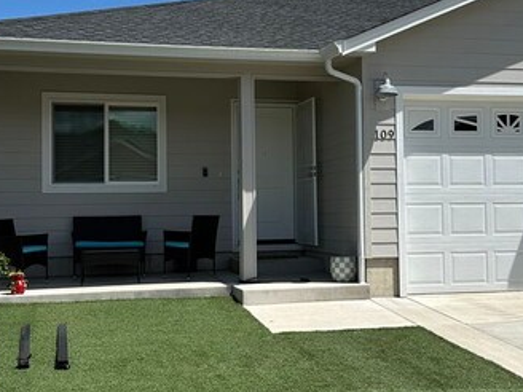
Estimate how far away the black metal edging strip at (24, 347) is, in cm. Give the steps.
Opposite edges: (27, 324), (22, 370)
Actual size ≈ 36.8 cm
Size in pixels = √((27 - 22)² + (370 - 324)²) = 46 px
Focal length ≈ 740 px
Depth = focal length · actual size / size in pixels = 740 · 36.8 / 46 = 592.0 cm
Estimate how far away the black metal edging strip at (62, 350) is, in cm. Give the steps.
Opposite edges: (62, 323), (61, 370)
Actual size ≈ 38.7 cm
Size in pixels = √((62 - 61)² + (370 - 323)²) = 47 px
Depth = focal length · actual size / size in pixels = 740 · 38.7 / 47 = 609.3 cm
